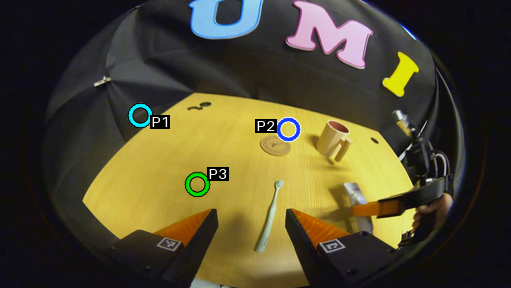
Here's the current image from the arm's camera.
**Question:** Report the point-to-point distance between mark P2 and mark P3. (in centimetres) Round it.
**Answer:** Around 37 centimetres.

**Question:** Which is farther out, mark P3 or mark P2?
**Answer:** Mark P2.

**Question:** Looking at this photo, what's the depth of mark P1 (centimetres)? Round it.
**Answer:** Around 55 centimetres.

